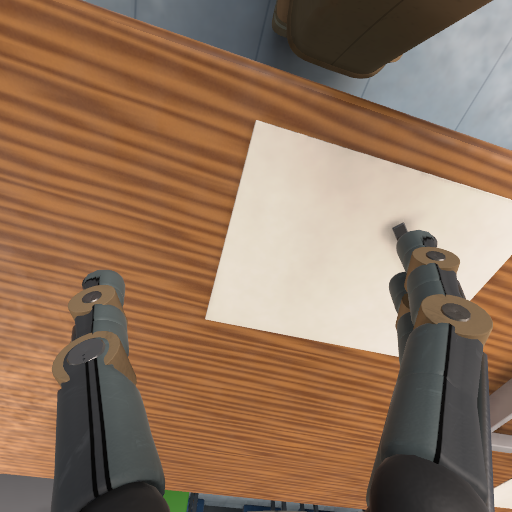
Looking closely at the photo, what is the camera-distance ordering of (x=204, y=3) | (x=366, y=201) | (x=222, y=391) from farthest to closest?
(x=204, y=3) → (x=222, y=391) → (x=366, y=201)

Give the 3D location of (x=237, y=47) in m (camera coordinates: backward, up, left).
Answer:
(-0.930, 0.696, 0.062)

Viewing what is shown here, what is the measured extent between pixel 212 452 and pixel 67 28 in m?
0.964

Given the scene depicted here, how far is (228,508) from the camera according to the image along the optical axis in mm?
3196

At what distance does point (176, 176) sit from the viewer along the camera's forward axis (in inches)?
14.91

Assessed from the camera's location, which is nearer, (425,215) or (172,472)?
(425,215)

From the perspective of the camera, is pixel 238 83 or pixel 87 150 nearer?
pixel 238 83

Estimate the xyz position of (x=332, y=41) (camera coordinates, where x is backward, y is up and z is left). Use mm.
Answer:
(-627, 483, -172)

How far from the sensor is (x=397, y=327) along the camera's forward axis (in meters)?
0.100

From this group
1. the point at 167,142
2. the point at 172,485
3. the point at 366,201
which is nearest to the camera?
the point at 167,142

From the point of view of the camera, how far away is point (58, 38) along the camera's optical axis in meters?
0.299

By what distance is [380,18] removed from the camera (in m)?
0.494

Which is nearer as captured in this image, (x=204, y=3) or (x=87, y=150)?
(x=87, y=150)

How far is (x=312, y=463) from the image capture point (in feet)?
2.798

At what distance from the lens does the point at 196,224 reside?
0.418 metres

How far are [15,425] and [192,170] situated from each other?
0.846 metres

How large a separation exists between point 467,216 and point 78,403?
1.650ft

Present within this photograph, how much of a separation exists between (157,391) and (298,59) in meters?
1.094

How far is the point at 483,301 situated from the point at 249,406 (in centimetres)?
54.4

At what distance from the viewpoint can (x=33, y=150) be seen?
0.359 metres

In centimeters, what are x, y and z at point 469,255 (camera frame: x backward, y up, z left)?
(-44.7, 0.1, -34.3)

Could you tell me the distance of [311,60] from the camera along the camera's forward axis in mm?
740

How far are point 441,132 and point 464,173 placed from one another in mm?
70
